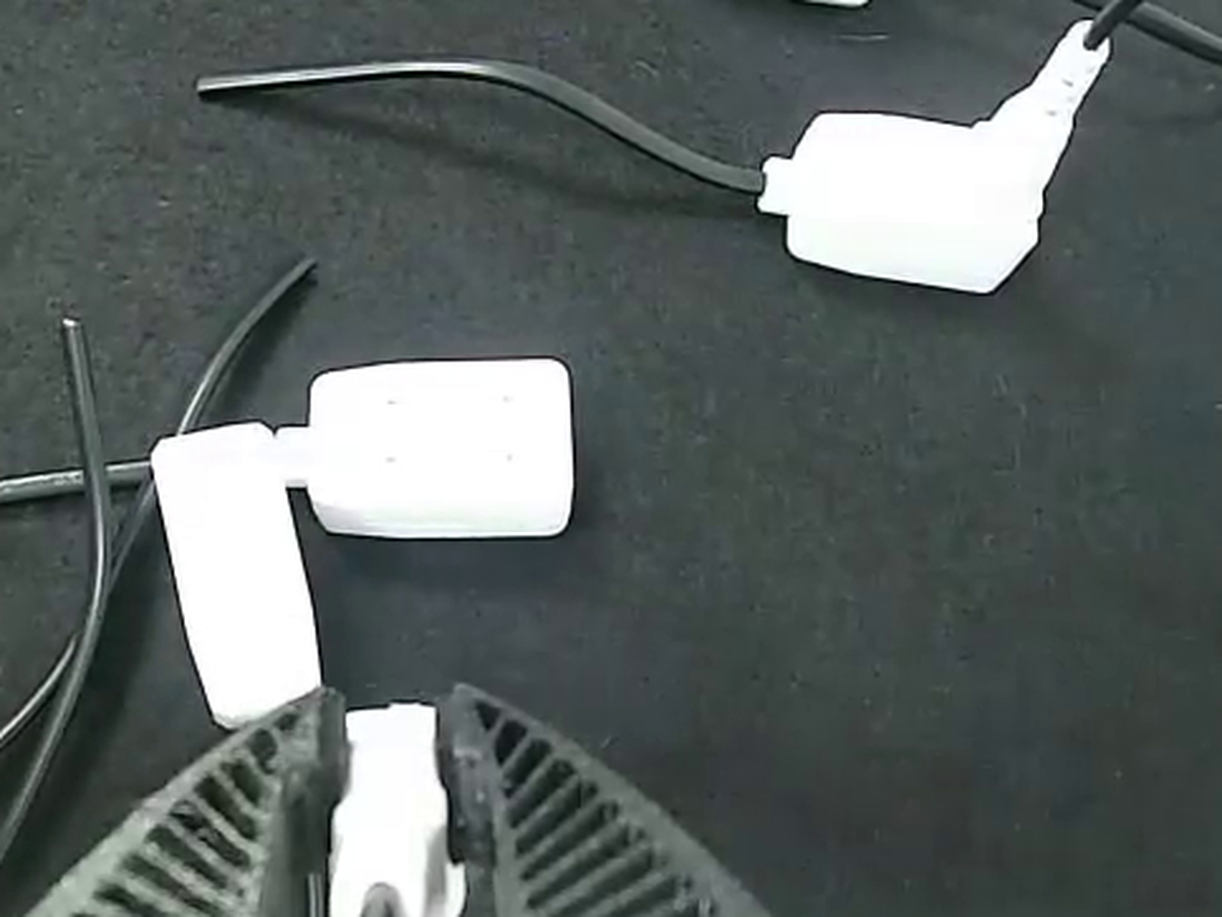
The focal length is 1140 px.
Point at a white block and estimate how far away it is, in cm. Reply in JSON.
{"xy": [438, 448], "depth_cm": 20.8}
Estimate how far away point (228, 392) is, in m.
0.23
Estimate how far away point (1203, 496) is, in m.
0.24
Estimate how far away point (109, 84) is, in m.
0.25
